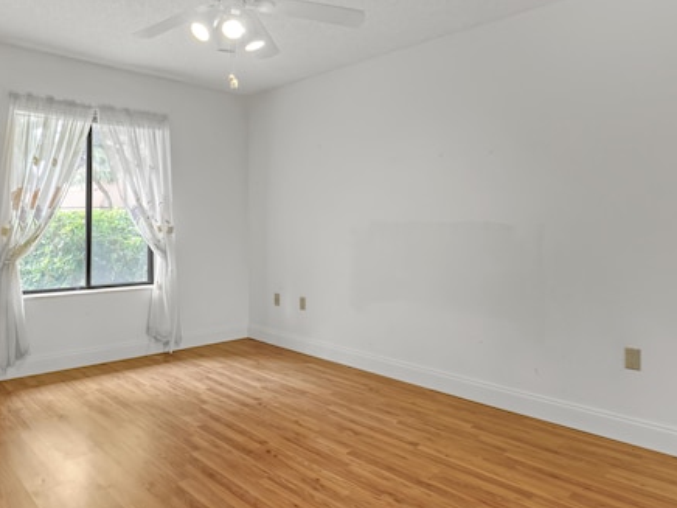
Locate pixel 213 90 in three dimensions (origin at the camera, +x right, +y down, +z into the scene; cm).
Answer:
(-131, -170, 490)

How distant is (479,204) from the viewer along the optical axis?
11.6 ft

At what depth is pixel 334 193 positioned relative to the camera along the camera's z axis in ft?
14.6

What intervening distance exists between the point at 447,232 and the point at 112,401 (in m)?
2.66

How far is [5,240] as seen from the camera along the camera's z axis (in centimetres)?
351

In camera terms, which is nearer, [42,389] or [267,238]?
[42,389]

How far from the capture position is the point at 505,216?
3.43 meters

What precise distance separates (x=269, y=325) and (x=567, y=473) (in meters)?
3.11

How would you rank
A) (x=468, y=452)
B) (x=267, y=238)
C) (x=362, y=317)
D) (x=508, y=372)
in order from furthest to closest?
1. (x=267, y=238)
2. (x=362, y=317)
3. (x=508, y=372)
4. (x=468, y=452)

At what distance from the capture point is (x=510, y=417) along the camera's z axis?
3334 millimetres

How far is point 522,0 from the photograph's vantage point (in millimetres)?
3101

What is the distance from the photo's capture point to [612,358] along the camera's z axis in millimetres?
3051

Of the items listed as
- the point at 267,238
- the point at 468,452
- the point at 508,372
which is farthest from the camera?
the point at 267,238

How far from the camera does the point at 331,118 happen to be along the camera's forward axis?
4439mm

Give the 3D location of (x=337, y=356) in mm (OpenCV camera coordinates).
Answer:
(-27, 904, 4449)

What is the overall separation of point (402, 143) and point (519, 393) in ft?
6.49

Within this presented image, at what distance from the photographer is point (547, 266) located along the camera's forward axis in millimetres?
3259

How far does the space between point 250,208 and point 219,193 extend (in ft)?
1.32

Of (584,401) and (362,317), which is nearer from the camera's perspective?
(584,401)

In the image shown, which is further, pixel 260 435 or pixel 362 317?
pixel 362 317

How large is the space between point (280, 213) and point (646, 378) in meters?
3.23

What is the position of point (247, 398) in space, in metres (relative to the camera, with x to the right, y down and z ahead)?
(-0.65, 1.01, 3.45)

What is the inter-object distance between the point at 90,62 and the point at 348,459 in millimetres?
3718
